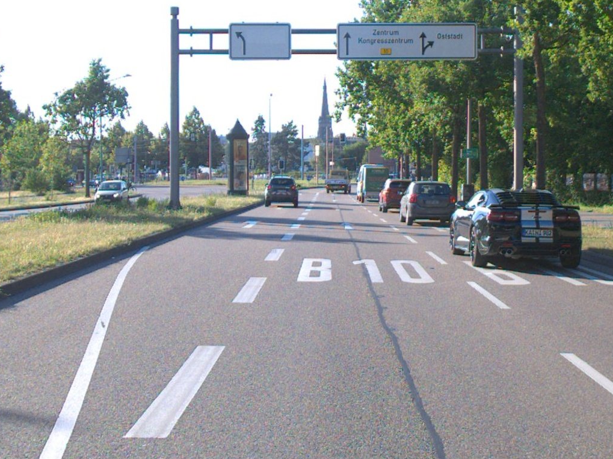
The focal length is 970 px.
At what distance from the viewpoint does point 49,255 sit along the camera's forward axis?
1531 cm

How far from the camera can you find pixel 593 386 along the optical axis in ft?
23.4

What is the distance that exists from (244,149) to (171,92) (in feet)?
114

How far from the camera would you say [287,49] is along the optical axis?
34363mm

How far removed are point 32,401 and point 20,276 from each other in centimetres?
654

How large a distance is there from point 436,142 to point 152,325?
5074 cm

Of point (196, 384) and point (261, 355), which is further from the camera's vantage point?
point (261, 355)

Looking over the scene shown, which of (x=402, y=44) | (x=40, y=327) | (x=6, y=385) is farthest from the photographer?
(x=402, y=44)

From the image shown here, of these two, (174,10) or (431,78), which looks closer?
(174,10)

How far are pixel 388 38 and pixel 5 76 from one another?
24.7 m

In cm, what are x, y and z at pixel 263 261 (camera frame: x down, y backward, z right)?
(54, -1723, -75)

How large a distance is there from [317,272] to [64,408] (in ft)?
29.9

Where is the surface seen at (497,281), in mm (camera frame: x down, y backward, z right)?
(736, -14289, 2814)

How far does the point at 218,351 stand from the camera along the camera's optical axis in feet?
28.0

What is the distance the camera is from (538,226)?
51.2ft

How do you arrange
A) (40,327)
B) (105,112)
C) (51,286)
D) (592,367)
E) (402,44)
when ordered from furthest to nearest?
(105,112) → (402,44) → (51,286) → (40,327) → (592,367)

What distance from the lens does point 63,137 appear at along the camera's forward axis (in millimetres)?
77903

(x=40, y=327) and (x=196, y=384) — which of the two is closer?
(x=196, y=384)

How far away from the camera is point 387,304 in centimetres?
1151

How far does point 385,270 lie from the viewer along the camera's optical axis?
15.7m

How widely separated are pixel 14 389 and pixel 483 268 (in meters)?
10.6

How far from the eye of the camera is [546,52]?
104ft

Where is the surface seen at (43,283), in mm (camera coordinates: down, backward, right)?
(689, -13365, -3558)
